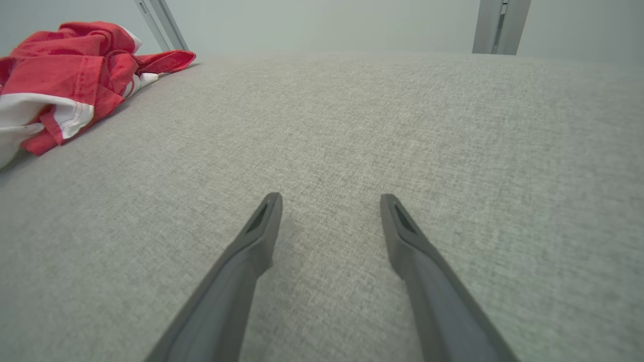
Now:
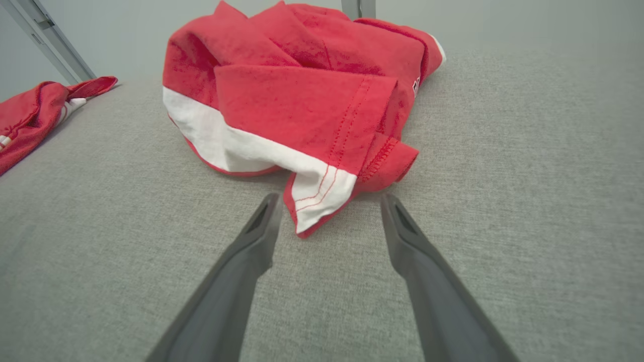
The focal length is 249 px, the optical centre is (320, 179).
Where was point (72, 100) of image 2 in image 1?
[143, 75]
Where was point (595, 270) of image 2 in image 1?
out of view
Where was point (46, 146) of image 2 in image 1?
[95, 126]
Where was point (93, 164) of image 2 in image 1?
[118, 174]
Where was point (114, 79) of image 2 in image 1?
[193, 56]
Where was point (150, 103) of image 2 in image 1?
[217, 94]
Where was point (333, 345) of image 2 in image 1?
out of view
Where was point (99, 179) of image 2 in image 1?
[109, 206]
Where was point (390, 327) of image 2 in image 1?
out of view
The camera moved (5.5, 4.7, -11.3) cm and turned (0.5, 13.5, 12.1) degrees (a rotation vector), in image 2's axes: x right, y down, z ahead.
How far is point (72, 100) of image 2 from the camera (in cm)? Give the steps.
In image 1: (143, 75)
Lens distortion: too large to triangulate
Estimated depth ≈ 39.2 cm
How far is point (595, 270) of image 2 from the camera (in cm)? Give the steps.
In image 1: out of view, so can't triangulate
Estimated depth ≈ 10.6 cm
